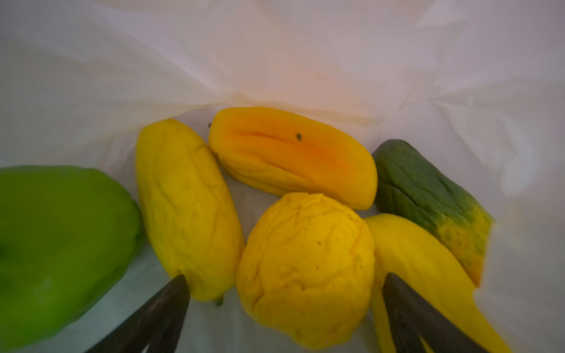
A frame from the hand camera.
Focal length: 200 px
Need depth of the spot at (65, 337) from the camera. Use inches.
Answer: 4.6 in.
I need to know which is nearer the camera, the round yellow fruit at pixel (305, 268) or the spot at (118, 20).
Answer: The round yellow fruit at pixel (305, 268).
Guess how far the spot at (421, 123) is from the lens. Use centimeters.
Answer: 21.6 cm.
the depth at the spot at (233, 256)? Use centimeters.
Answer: 11.2 cm.
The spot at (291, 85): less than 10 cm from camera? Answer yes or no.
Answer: No.
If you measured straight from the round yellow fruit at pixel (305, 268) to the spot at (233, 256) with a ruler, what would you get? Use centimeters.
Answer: 4.6 cm.
